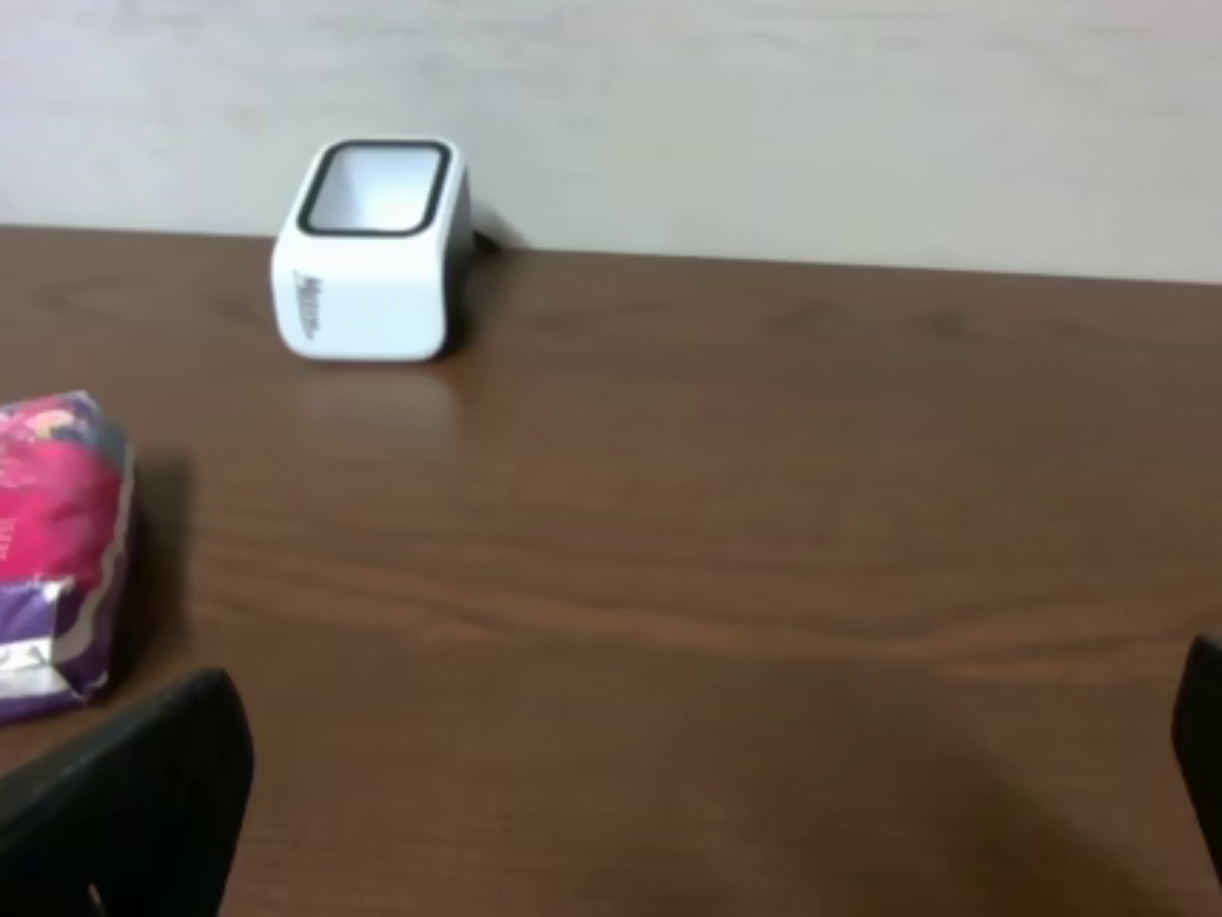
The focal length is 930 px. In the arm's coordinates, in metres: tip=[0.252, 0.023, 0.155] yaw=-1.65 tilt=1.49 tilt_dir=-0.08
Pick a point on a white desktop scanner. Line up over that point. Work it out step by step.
White desktop scanner: pixel (371, 249)
Where the gripper would land: below the image
Gap right in the image ≈ -0.162 m
Gap up in the image ≈ 0.374 m
Image right, in the arm's axes = (cos(yaw), sin(yaw)) = (cos(-1.65), sin(-1.65)) = (-0.079, -0.997)
Image up, in the arm's axes = (-sin(yaw), cos(yaw)) = (0.997, -0.079)
Move = gap right × image right + gap up × image up = -0.162 × (-0.079, -0.997) + 0.374 × (0.997, -0.079) = (0.386, 0.132) m
Target = tip + move = (0.252, 0.023) + (0.386, 0.132) = (0.638, 0.155) m
Length of the move = √(0.386² + 0.132²) = 0.408 m
Lined up before the move (within 0.02 m)? 0.408 ≥ 0.02, so no
